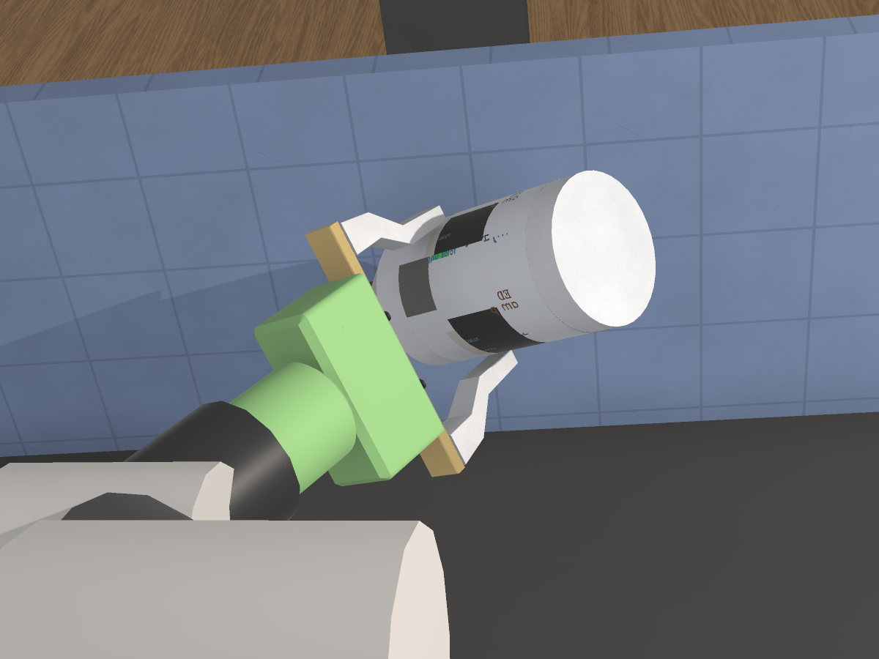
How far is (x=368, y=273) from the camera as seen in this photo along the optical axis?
71.9 cm

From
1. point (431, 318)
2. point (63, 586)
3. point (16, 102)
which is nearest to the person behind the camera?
point (63, 586)

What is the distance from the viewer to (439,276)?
0.614 meters

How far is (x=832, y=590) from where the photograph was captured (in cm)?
65.3

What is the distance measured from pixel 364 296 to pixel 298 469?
3.31 inches

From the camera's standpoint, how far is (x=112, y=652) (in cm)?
24.7

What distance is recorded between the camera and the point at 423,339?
63.6 cm

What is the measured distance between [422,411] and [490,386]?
0.058 m

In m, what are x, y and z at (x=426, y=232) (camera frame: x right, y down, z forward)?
(-0.006, -0.044, 0.620)

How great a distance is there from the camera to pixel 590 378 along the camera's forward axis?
2.467 ft

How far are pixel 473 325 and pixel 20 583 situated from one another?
0.368 meters

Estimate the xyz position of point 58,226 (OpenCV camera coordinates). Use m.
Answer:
(-0.200, -0.054, 0.712)

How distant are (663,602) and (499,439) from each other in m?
0.152

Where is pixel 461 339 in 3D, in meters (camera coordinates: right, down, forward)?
(0.010, 0.005, 0.624)

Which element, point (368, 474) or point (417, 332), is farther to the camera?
point (417, 332)

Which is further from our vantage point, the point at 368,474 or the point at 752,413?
the point at 752,413

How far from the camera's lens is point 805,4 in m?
2.945

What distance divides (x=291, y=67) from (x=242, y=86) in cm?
2.7

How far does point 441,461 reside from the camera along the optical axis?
608 mm

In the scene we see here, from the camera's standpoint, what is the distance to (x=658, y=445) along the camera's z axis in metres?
0.752

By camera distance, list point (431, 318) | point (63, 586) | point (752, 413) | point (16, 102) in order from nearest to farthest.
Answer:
point (63, 586)
point (431, 318)
point (16, 102)
point (752, 413)

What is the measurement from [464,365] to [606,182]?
186 mm
